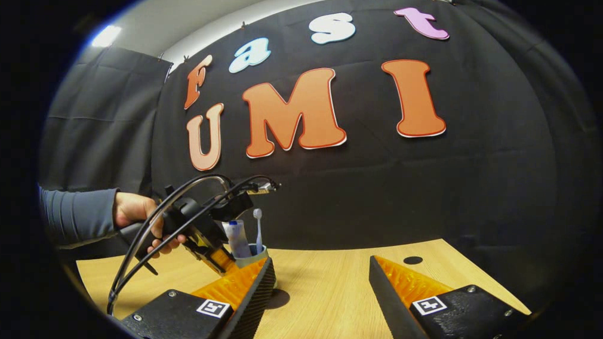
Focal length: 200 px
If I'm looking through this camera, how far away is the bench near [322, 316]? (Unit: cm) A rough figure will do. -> 22cm
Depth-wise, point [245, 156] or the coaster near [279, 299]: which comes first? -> the coaster near [279, 299]
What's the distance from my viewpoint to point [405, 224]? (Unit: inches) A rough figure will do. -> 19in
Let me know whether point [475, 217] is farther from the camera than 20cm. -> yes
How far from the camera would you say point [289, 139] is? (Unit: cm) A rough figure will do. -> 60cm
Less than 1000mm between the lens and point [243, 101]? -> yes
